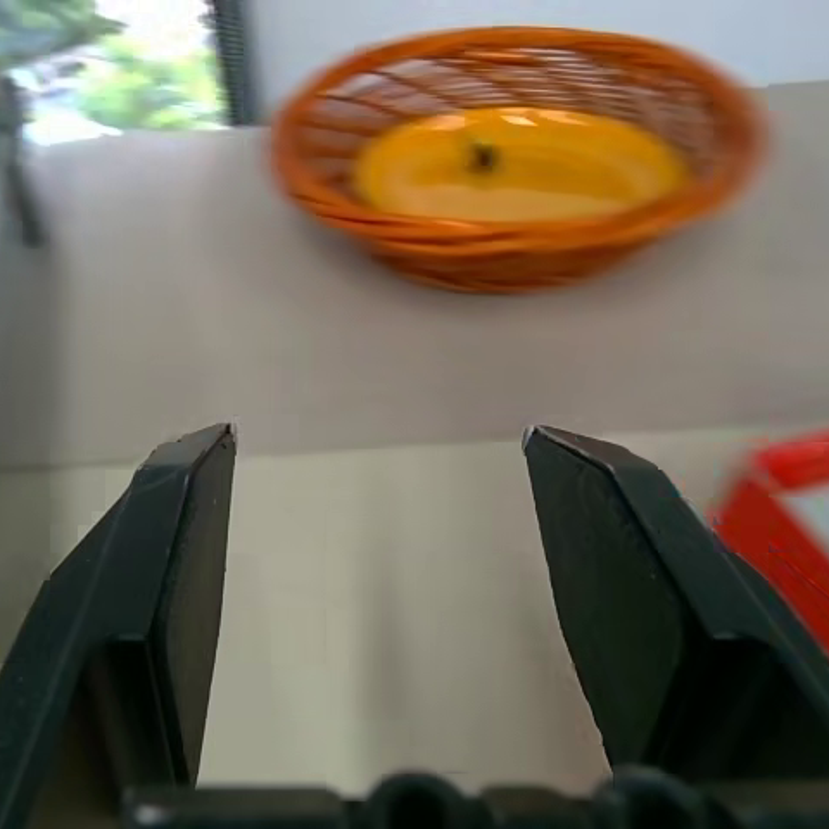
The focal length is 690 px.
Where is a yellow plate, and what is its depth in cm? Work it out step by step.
Pixel: (512, 163)
Edges: (358, 164), (683, 164)
Span in the image = 683 − 358 = 325 px
Physical span ≈ 19.3 cm
Distance = focal length × physical span / span in the image = 690 × 19.3 / 325 = 41.0 cm
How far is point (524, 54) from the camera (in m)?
0.43
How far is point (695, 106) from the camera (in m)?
0.40
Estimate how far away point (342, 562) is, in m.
0.26
